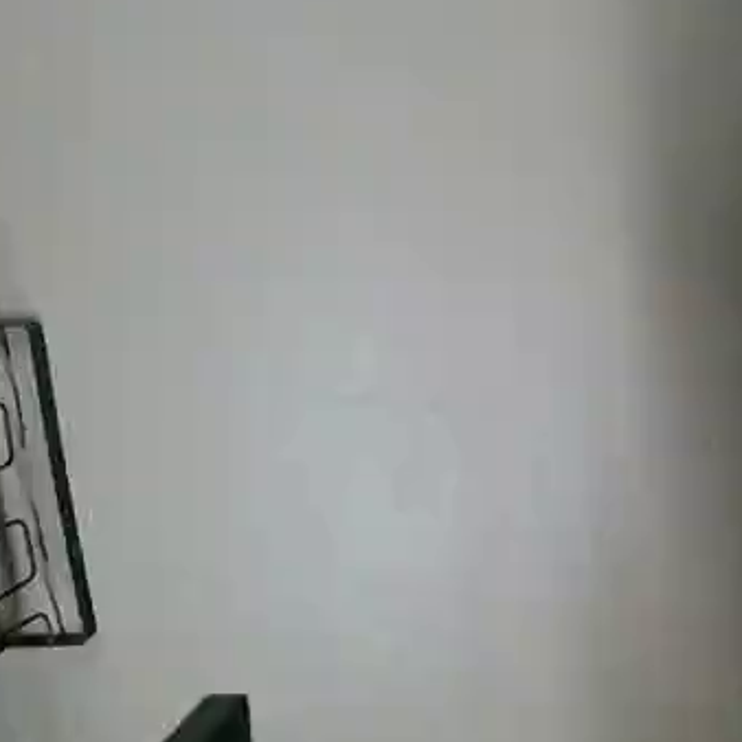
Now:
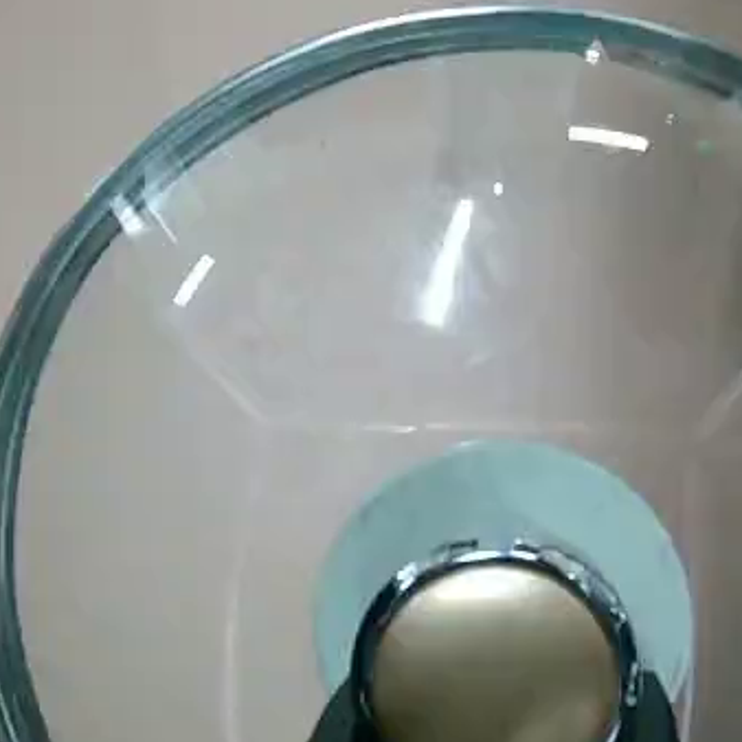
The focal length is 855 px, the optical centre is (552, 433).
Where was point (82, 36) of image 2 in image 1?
[209, 191]
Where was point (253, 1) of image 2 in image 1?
[330, 145]
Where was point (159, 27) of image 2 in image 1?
[264, 175]
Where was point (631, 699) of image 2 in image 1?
on the gripper
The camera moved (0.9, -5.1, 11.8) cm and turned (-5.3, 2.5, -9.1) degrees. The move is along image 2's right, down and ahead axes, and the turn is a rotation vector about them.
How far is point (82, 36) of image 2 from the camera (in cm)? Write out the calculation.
Match in image 1: (209, 191)
Lens distortion: small
Corrected for the turn = (209, 191) rotated by (5.3, -2.5, 9.1) degrees = (204, 40)
Shift in x = 204 − 82 = 122 px
Pixels from centre = 204 − 552 = -348 px
Depth = (focal length × move right − pixels from centre × move ahead) ÷ shift = (855 × 0.9 − (-348) × 11.8) ÷ 122 = (769.5 − (-4106.4)) ÷ 122 = 4875.9 ÷ 122 = 40.0 cm
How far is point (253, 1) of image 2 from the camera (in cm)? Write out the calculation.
Match in image 1: (330, 145)
Lens distortion: small
Corrected for the turn = (330, 145) rotated by (5.3, -2.5, 9.1) degrees = (338, 13)
Shift in x = 338 − 253 = 85 px
Pixels from centre = 338 − 552 = -214 px
Depth = (focal length × move right − pixels from centre × move ahead) ÷ shift = (855 × 0.9 − (-214) × 11.8) ÷ 85 = (769.5 − (-2525.2)) ÷ 85 = 3294.7 ÷ 85 = 38.8 cm
